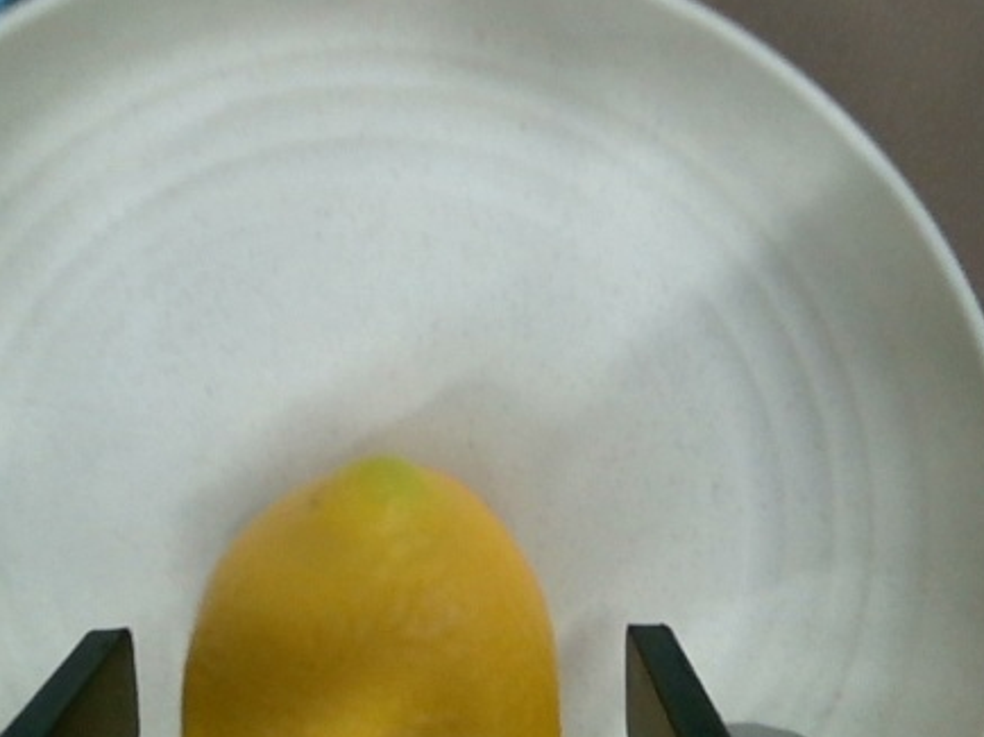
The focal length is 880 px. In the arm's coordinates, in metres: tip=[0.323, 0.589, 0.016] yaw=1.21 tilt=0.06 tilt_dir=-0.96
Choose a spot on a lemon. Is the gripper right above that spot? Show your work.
Lemon: at (368, 672)
Going straight down, the gripper lands at: (381, 644)
Offset right in the image ≈ 0.001 m
Offset up in the image ≈ 0.014 m (as if seen from straight overhead; perspective puts the point's pixel below the landing spot)
Image right, in the arm's axes = (cos(yaw), sin(yaw)) = (cos(1.21), sin(1.21)) = (0.353, 0.936)
Image up, in the arm's axes = (-sin(yaw), cos(yaw)) = (-0.936, 0.353)
Move = offset right × image right + offset up × image up = 0.001 × (0.353, 0.936) + 0.014 × (-0.936, 0.353) = (-0.013, 0.006) m
Target = tip + move = (0.323, 0.589) + (-0.013, 0.006) = (0.310, 0.595) m
Distance to move = √((-0.013)² + 0.006²) = 0.014 m
Lined up (within 0.02 m)? 0.014 < 0.02, so yes
